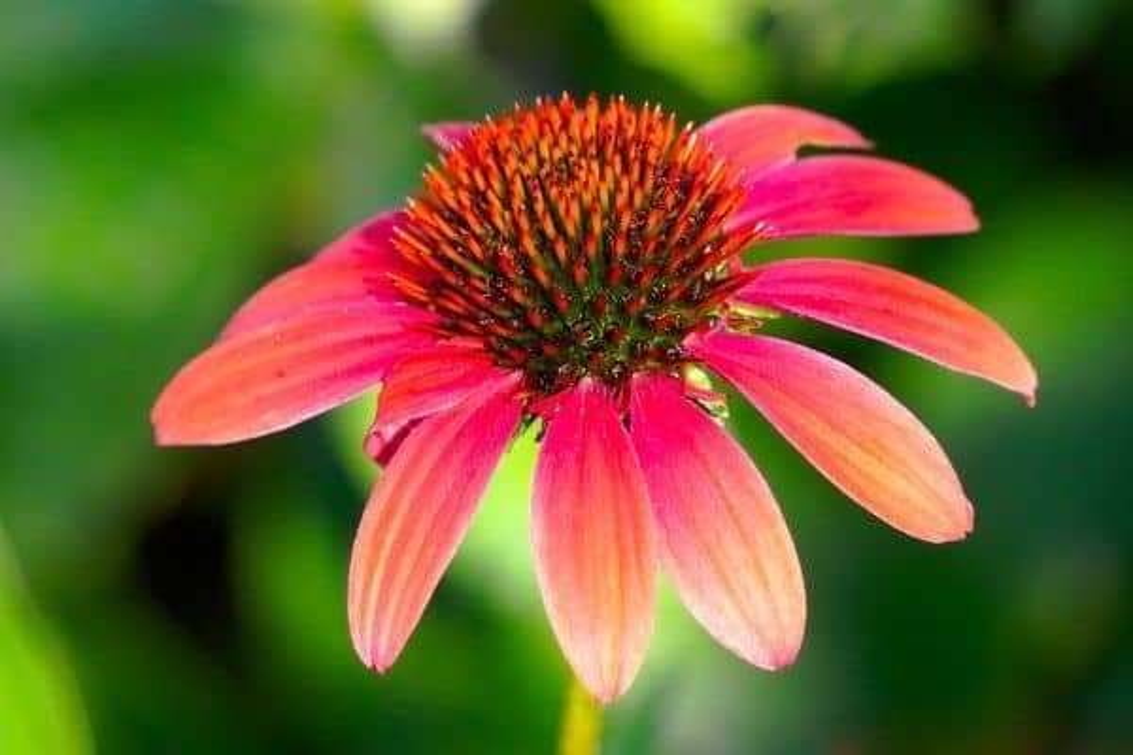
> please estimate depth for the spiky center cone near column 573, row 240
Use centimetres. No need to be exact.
Somewhere near 25 centimetres.
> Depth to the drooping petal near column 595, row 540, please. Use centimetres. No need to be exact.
22 centimetres from the camera.
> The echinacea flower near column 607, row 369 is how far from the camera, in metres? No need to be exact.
About 0.24 metres.
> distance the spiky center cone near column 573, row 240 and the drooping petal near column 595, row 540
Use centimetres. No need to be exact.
Roughly 4 centimetres.
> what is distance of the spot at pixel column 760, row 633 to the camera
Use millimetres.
That's 219 millimetres.
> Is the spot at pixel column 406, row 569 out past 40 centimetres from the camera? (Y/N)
N
